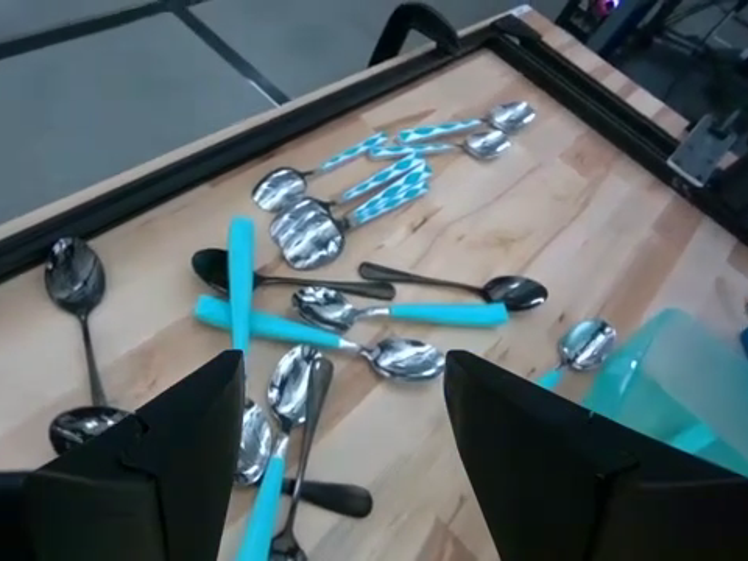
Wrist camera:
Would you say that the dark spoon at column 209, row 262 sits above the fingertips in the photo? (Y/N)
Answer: Y
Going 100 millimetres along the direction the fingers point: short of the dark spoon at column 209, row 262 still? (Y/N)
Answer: Y
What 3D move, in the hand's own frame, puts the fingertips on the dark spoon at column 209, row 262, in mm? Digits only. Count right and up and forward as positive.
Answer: (-78, -57, 262)
